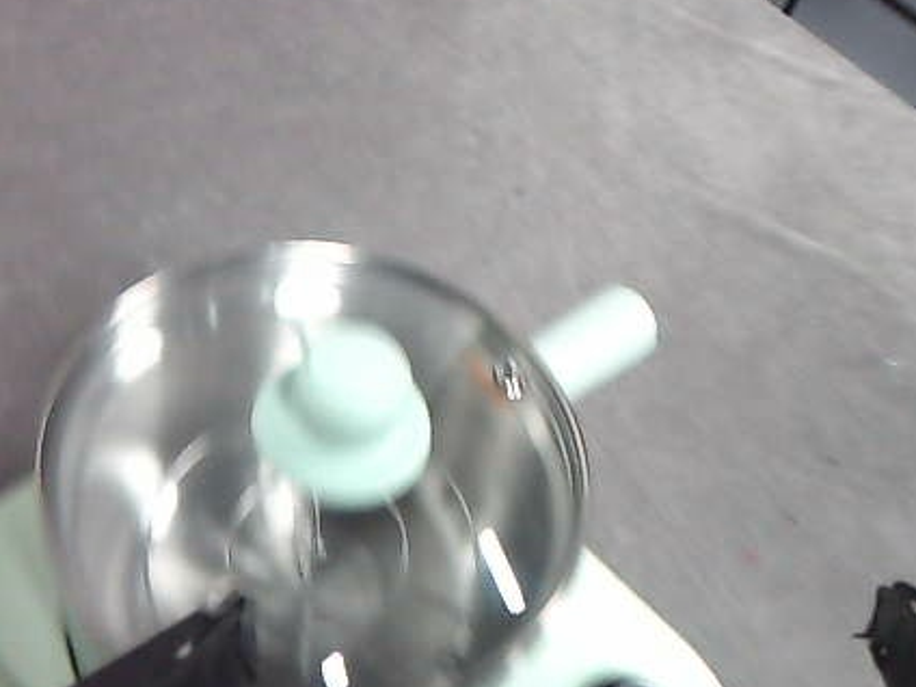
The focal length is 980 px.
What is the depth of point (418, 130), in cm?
61.1
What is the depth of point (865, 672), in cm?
47.6
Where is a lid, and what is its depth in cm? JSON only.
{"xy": [303, 426], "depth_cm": 26.6}
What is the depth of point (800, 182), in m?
0.702
